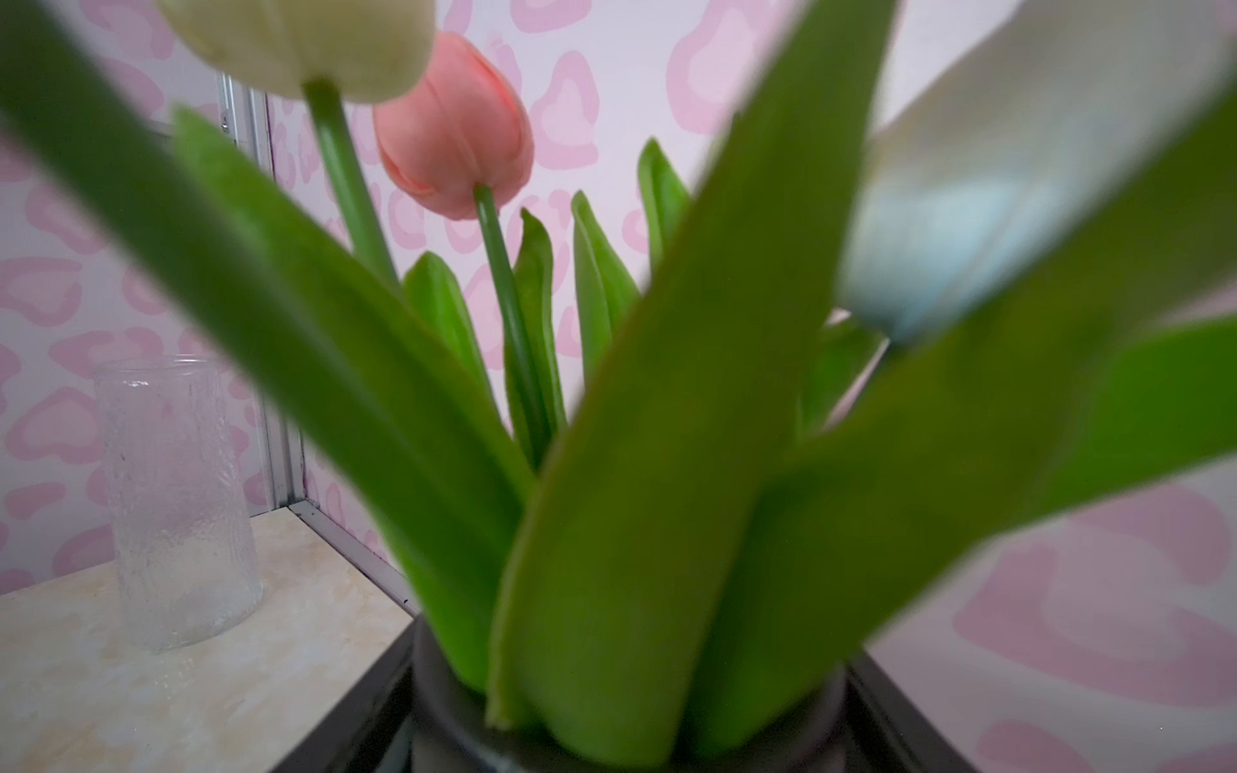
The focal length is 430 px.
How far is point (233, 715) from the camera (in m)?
0.280
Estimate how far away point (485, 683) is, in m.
0.064
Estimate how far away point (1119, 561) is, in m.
0.145
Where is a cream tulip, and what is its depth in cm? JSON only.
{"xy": [281, 44], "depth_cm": 6.8}
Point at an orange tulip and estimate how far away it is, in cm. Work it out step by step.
Location: (453, 133)
Endpoints: (408, 193), (506, 80)
Span in pixels = √((506 − 408)² + (193 − 80)²) = 150 px
True span ≈ 3.7 cm
Distance from the camera = focal length × true span / span in pixels = 430 × 3.7 / 150 = 10.6 cm
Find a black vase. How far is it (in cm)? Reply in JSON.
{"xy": [457, 744], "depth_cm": 5.7}
